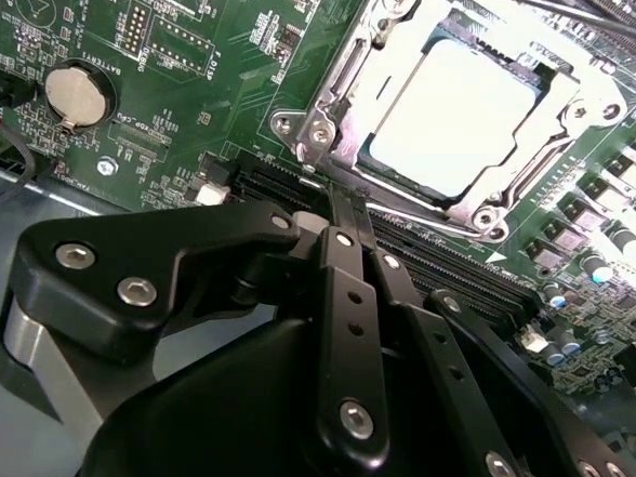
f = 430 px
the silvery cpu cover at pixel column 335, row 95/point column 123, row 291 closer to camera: point column 123, row 291
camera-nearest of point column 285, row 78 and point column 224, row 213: point column 224, row 213
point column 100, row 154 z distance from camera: 15.7 cm
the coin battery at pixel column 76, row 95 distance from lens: 13.9 cm
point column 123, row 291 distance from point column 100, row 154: 11.0 cm
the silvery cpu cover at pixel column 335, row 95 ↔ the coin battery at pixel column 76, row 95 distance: 8.6 cm
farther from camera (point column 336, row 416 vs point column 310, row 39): point column 310, row 39
